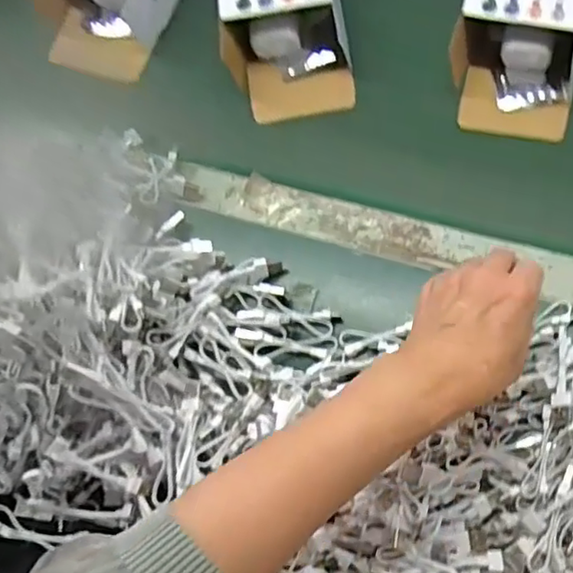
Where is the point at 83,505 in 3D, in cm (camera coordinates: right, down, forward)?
(-14.3, 16.6, 46.7)

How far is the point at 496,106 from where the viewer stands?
0.541 m

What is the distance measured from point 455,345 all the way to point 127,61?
0.475 m

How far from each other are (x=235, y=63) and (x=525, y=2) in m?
0.259

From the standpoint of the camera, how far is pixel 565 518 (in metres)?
0.341

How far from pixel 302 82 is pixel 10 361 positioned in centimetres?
35.0

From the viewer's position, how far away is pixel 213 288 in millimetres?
495

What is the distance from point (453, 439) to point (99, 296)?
10.33 inches

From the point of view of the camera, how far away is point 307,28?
0.623m

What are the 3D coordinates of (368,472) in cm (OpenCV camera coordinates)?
(4.3, 9.6, 29.3)

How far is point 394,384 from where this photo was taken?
30.1cm

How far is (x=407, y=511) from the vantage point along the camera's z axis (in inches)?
14.09

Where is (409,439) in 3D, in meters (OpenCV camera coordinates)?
(0.065, 0.080, 0.298)

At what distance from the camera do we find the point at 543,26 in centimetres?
50.5

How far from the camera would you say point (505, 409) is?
399mm

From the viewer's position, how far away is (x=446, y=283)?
1.138 ft
